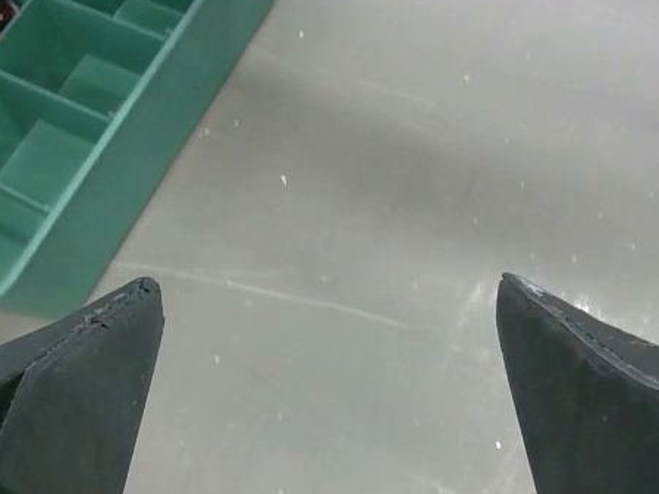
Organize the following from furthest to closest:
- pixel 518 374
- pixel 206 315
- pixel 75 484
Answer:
pixel 206 315 > pixel 518 374 > pixel 75 484

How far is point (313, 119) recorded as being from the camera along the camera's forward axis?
14.93 inches

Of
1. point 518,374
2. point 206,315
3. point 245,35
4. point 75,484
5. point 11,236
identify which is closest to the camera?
point 75,484

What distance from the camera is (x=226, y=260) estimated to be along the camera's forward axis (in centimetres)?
35.3

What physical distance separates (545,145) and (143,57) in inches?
10.45

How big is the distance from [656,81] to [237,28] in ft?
0.904

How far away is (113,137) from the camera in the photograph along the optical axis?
11.58 inches

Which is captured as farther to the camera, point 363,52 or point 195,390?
point 363,52

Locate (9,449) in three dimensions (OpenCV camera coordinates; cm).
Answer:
(-4.5, 2.8, 8.1)

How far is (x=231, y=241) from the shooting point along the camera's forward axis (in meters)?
0.357

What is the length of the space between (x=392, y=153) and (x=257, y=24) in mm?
140

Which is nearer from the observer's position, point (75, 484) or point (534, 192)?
point (75, 484)

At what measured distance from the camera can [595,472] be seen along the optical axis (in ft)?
0.313

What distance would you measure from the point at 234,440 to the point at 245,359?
44 millimetres

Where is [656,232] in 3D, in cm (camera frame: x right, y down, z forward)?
(19.1, -0.9, 33.4)

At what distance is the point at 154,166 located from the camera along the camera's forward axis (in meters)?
0.353

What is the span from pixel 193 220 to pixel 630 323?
0.264m

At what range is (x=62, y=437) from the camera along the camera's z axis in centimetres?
9.6

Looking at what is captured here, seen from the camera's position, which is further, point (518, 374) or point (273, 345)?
point (273, 345)

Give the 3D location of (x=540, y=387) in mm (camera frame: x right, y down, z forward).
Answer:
(43, 29, 118)

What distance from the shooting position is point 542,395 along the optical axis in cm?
11.8

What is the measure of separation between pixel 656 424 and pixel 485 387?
24.9cm

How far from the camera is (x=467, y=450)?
1.009ft
